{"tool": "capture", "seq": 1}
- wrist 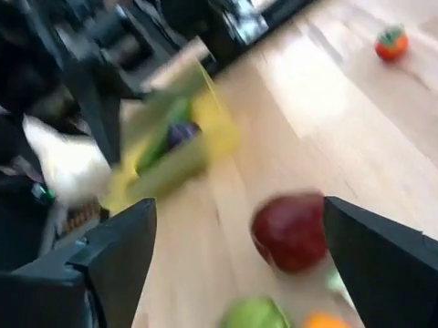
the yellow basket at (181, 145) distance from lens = 47.5 centimeters
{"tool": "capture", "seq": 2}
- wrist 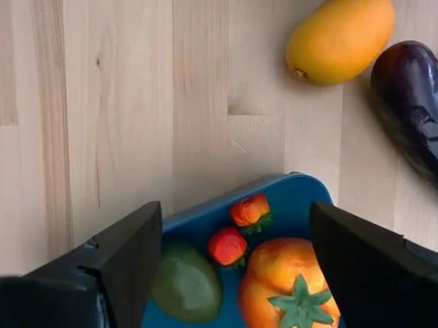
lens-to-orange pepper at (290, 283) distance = 19.9 centimeters
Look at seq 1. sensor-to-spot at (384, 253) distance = 7.3 centimeters
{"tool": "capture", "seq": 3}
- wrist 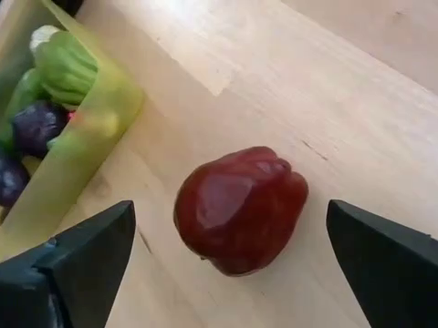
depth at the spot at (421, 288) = 7.2 centimeters
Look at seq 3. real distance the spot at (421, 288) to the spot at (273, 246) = 10.9 centimeters
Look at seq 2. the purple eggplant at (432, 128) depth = 21.0 centimeters
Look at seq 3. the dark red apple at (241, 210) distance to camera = 16.7 centimeters
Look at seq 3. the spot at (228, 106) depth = 25.4 centimeters
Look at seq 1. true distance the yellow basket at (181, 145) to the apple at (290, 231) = 26.0 centimeters
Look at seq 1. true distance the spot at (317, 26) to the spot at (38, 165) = 47.0 centimeters
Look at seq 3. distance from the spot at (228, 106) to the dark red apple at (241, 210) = 11.5 centimeters
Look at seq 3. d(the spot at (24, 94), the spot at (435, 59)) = 38.2 centimeters
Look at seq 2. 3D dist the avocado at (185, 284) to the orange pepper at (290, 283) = 7.4 centimeters
